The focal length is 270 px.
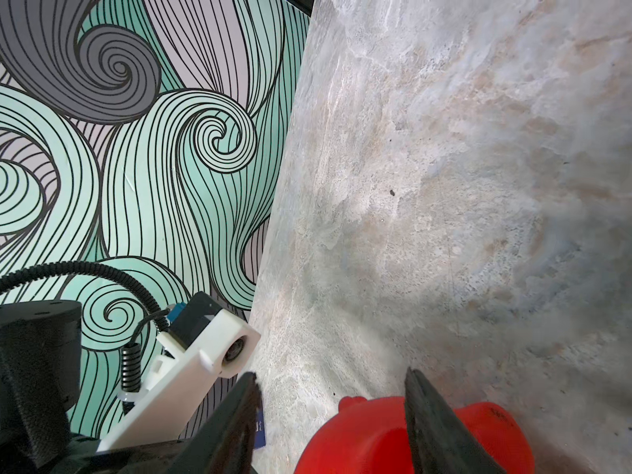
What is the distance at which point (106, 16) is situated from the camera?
1.194 ft

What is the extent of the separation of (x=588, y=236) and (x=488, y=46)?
127mm

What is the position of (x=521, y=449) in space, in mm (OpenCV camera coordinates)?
(90, 86, 114)

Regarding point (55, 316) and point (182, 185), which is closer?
point (55, 316)

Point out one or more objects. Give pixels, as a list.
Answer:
- red pig [373, 434]

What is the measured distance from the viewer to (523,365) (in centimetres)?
12.6

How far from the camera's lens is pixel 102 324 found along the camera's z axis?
425mm

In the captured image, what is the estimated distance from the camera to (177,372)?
15.4 centimetres

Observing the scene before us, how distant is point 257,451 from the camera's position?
33.5 cm

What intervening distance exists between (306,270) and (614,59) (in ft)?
0.88

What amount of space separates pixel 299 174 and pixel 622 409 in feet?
1.12

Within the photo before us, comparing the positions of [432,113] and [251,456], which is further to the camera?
[432,113]

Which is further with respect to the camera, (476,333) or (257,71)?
(257,71)

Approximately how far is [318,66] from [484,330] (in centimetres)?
38.1

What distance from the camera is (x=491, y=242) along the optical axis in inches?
5.78

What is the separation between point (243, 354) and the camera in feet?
0.59

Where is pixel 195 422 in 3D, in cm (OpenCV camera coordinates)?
(-19.3, 27.9, 44.0)

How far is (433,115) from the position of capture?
0.20 m
